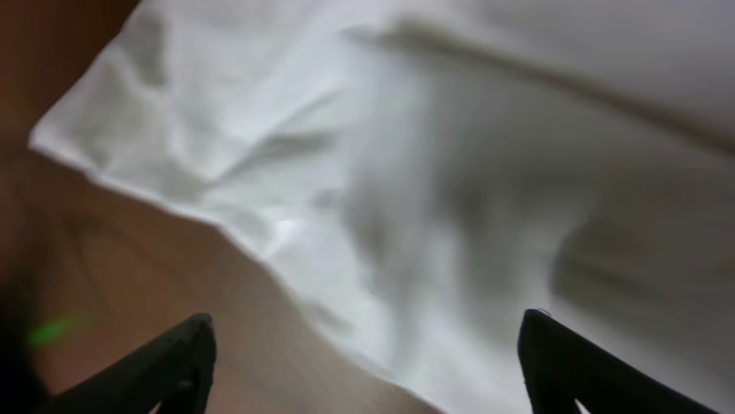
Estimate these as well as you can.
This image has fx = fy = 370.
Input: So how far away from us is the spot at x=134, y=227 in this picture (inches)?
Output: 9.2
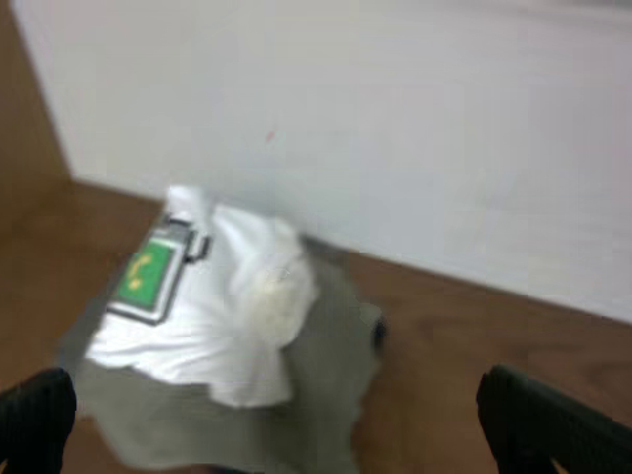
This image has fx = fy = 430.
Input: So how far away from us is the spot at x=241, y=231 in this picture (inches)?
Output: 18.4
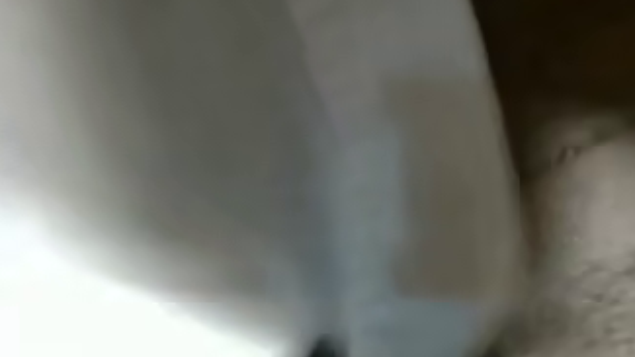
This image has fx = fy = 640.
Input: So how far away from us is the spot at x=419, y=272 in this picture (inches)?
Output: 3.3
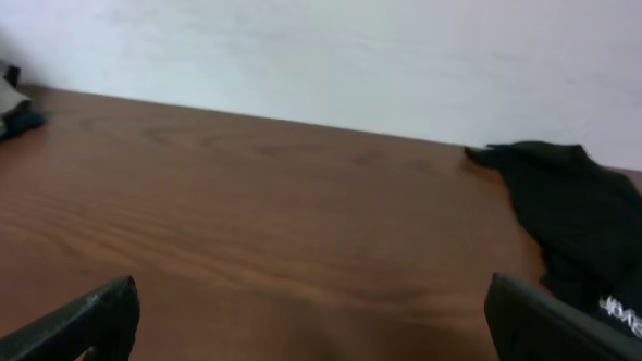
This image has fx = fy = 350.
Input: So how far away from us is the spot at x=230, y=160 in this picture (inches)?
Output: 19.8
